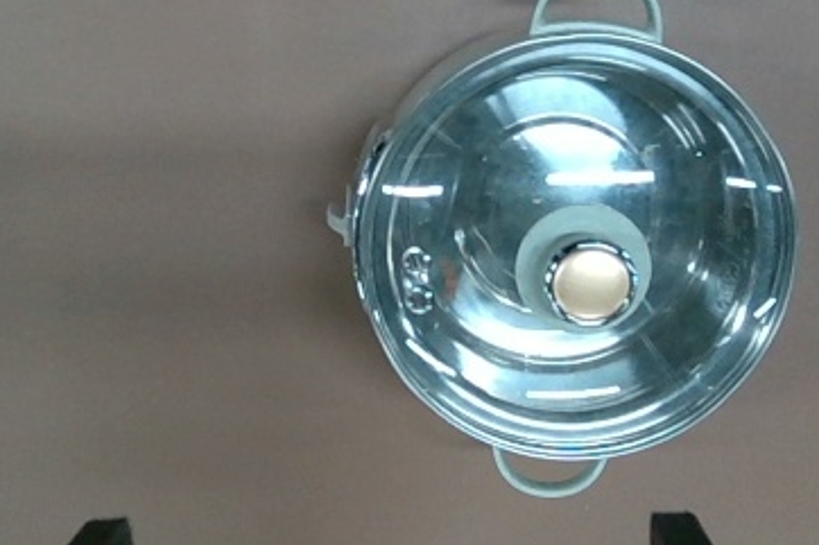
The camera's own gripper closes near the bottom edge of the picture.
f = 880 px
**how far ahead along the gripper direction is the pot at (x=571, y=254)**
27.7 centimetres

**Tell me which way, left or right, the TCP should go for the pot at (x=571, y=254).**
Right

